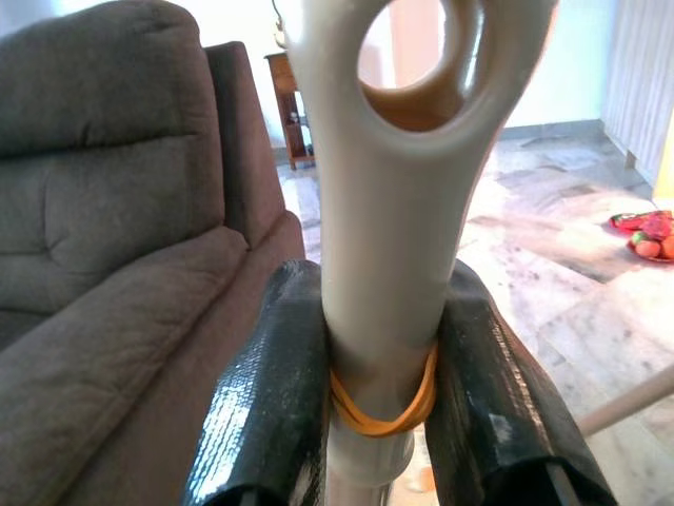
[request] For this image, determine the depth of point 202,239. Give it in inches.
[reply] 32.2in
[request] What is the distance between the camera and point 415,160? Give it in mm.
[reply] 78mm
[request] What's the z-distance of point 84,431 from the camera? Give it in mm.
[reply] 470mm
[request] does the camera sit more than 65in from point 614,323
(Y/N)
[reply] N
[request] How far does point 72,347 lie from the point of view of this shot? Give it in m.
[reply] 0.547m
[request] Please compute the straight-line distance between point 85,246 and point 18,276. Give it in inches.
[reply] 7.8in
